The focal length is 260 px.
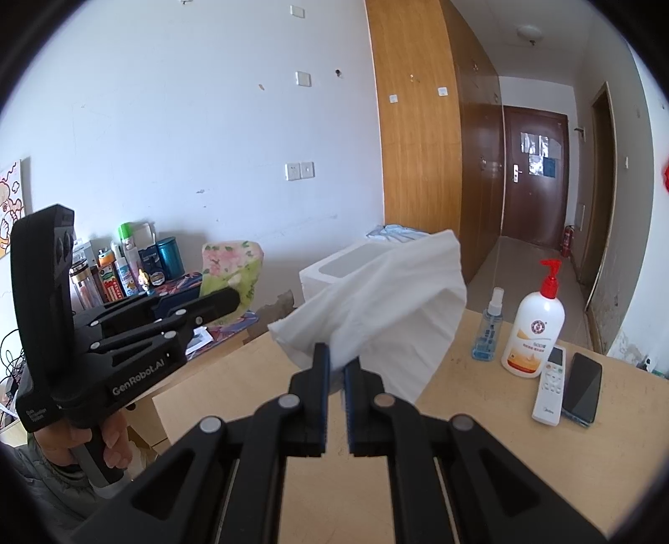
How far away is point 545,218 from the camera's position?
2712 millimetres

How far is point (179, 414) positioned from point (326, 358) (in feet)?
1.220

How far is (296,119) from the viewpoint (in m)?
1.094

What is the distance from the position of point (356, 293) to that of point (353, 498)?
0.826 feet

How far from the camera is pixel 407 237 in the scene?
65.08 inches

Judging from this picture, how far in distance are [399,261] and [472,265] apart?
2.279m

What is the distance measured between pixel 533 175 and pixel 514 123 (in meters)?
0.815

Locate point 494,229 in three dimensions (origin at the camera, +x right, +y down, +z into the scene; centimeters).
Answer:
(200.8, -69.6, 273.9)

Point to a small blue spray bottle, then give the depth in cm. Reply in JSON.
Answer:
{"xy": [489, 331], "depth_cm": 35.3}

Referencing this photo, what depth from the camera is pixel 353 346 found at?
10.8 cm

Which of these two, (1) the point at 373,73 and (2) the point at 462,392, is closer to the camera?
(2) the point at 462,392

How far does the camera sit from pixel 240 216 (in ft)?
3.476

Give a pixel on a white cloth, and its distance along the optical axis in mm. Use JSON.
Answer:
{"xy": [389, 306], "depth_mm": 113}

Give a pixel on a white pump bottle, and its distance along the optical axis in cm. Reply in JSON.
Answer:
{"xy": [535, 331], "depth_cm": 28.5}

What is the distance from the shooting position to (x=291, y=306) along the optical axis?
1.427m

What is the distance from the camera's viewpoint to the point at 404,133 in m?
1.463

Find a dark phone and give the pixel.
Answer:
(582, 387)

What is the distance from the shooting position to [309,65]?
1.008 m

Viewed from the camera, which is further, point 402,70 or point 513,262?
point 513,262

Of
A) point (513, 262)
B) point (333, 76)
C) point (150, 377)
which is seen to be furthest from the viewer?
point (513, 262)

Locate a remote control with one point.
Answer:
[551, 385]

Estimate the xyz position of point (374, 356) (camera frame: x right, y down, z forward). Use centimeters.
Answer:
(1.8, 3.2, 11.3)
